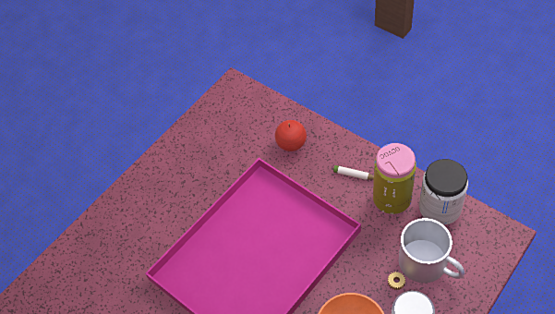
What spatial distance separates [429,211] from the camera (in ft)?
4.107

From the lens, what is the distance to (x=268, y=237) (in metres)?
1.295

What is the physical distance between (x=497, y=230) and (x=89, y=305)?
29.57 inches

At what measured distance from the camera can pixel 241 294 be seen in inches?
48.66

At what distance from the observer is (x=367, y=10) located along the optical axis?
2.706 meters

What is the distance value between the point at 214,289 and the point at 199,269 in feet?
0.165

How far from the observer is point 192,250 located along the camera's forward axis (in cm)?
129.4

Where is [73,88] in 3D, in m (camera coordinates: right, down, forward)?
(-0.757, -0.256, 2.603)

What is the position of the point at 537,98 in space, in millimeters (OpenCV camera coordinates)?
(913, -205, 2391)

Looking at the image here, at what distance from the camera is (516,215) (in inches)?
84.23

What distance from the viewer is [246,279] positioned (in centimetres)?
125.1

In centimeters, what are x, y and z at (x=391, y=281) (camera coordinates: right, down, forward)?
(20.0, 21.8, 121.5)

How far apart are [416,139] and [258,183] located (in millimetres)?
1101

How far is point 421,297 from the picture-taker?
3.530ft

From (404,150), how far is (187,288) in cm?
45.8

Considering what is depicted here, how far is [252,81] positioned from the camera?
4.989 feet
